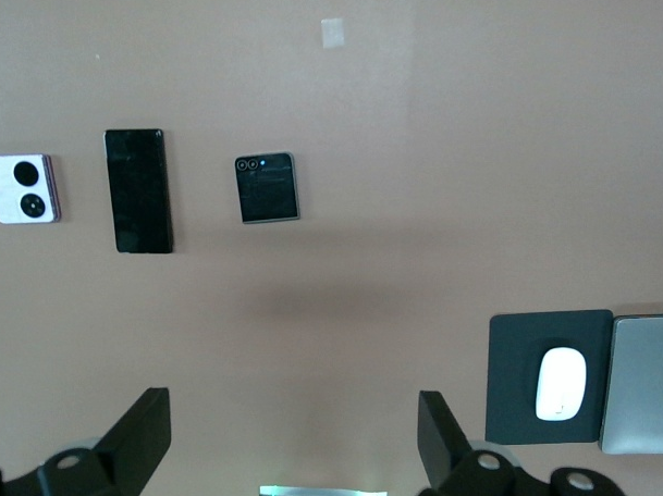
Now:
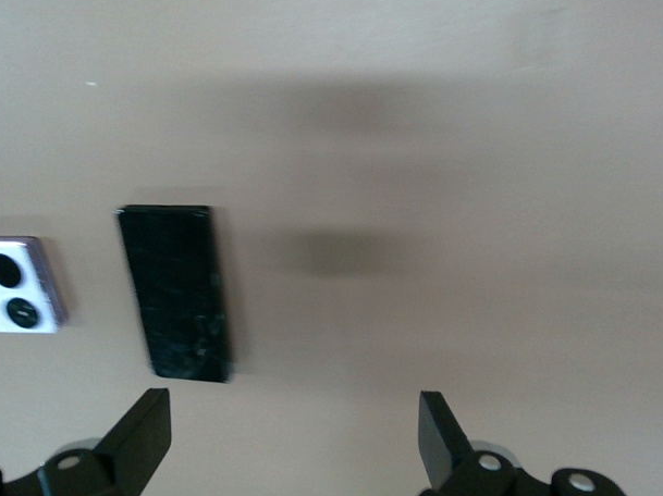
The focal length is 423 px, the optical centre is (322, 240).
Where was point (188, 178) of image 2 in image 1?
[149, 111]
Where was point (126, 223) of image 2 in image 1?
[108, 139]
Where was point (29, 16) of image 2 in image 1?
[67, 19]
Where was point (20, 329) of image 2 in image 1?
[28, 219]
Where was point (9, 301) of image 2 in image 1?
[24, 197]
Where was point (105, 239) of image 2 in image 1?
[94, 154]
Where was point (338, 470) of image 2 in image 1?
[245, 333]
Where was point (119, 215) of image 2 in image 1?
[104, 136]
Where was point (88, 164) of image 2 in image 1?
[89, 104]
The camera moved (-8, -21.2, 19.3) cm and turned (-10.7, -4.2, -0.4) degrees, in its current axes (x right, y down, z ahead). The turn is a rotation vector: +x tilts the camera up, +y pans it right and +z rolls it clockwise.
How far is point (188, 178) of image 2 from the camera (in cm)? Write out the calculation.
In image 1: (149, 111)
Lens distortion: small
Without the rotation = (149, 111) rotated by (10.7, 4.2, 0.4) degrees = (174, 22)
Shift in y = 22 - 178 = -156 px
Pixels from centre = 22 - 240 = -218 px
Depth = (focal length * move down - pixels from centre * move ahead) / shift = (423 * (-21.2) - (-218) * 19.3) / (-156) = (-8967.6 - (-4207.4)) / (-156) = -4760.2 / (-156) = 30.5 cm
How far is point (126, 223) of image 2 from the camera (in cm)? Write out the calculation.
In image 1: (108, 139)
Lens distortion: small
Without the rotation = (108, 139) rotated by (10.7, 4.2, 0.4) degrees = (134, 54)
Shift in y = 54 - 223 = -169 px
Pixels from centre = 54 - 240 = -186 px
Depth = (focal length * move down - pixels from centre * move ahead) / shift = (423 * (-21.2) - (-186) * 19.3) / (-169) = (-8967.6 - (-3589.8)) / (-169) = -5377.8 / (-169) = 31.8 cm
